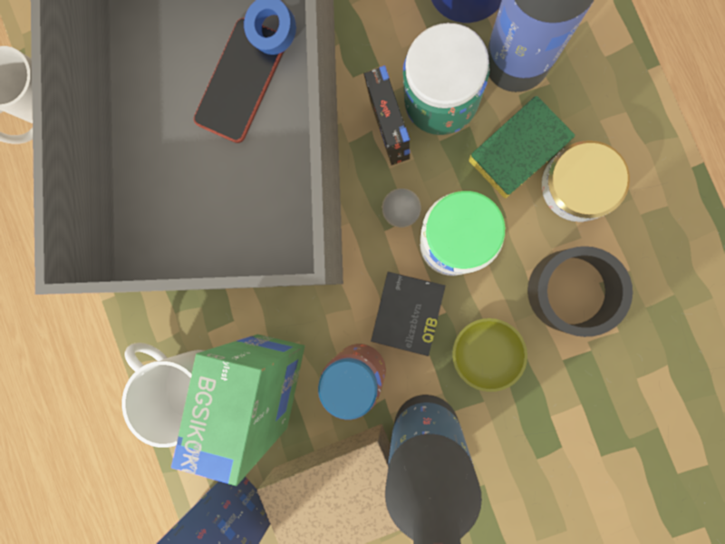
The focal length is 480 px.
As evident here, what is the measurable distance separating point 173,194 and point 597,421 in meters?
0.570

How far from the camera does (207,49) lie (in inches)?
23.72

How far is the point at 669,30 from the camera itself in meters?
1.179

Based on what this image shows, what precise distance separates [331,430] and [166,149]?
40.2 centimetres

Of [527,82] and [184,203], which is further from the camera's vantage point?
[184,203]

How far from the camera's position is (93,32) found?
58.5cm

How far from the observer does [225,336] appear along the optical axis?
59.3cm

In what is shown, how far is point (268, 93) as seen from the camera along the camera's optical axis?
1.944 ft

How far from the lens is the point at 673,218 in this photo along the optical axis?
542 millimetres

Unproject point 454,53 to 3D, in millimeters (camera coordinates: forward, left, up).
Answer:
(476, -91, 216)

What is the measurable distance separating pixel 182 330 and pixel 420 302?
11.71 inches

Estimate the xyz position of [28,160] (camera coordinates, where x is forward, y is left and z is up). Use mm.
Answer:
(1350, 935, 313)

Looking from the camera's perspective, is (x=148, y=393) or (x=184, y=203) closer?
(x=148, y=393)

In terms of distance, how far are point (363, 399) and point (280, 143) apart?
323 mm

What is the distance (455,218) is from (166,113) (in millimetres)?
407

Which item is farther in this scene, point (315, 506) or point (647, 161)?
point (647, 161)

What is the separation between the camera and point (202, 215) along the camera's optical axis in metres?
0.597

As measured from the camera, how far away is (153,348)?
57.2 cm

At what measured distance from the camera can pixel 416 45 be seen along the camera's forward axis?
480 millimetres

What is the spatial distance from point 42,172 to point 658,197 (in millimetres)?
665

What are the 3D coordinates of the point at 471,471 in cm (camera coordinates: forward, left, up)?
(37.5, -8.5, -15.5)
